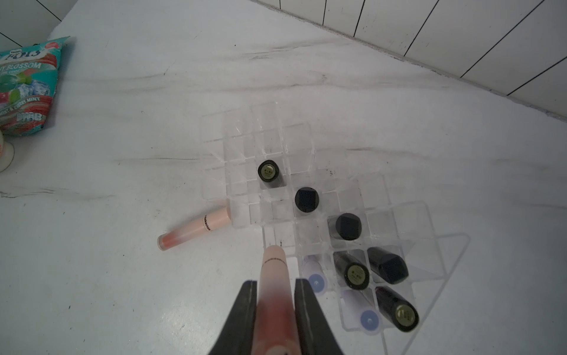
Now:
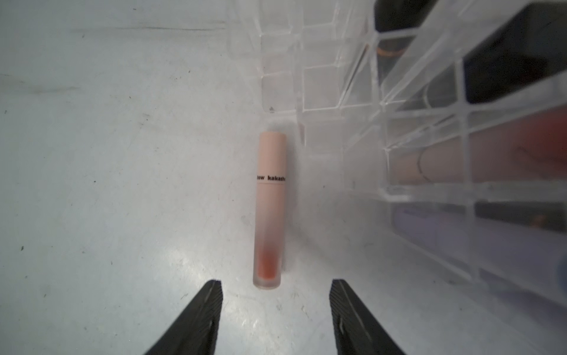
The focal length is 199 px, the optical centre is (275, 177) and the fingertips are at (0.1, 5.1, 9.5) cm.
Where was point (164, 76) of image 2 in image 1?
[169, 186]
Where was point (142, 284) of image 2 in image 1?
[154, 322]
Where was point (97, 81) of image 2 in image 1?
[127, 190]
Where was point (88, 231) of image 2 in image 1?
[117, 289]
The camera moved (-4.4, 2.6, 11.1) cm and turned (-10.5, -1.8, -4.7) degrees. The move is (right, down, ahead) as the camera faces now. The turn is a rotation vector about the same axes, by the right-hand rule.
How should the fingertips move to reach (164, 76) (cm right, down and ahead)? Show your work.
Same point in image 1: (169, 186)
Lens distortion: small, but non-square pixels can throw off triangulation
Depth ~ 15.8 cm
Right of the camera ~ -8.8 cm
Down from the camera ~ -7.5 cm
Offset = (right, down, depth) - fingertips = (-8.8, -7.5, 15.8) - (0.1, 5.1, 9.5) = (-8.9, -12.6, 6.3) cm
Between the fingers? no
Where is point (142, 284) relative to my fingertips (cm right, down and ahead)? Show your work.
Same point in image 1: (154, 322)
Lens distortion: small
Without the rotation = (154, 322) rotated by (10.5, 1.8, 4.7) degrees = (165, 262)
Disparity in x = 165 - 142 = 23 px
Pixels from centre = 165 - 275 = -110 px
Depth = (focal length * move right - pixels from centre * move ahead) / disparity = (199 * (-4.4) - (-110) * 11.1) / 23 = (-875.6 - (-1221)) / 23 = 345.4 / 23 = 15.0 cm
Right of the camera ~ -10.0 cm
Down from the camera ~ 7.5 cm
Offset = (right, down, depth) - fingertips = (-10.0, 7.5, 15.0) - (0.1, 5.1, 9.5) = (-10.1, 2.4, 5.5) cm
Between the fingers? no
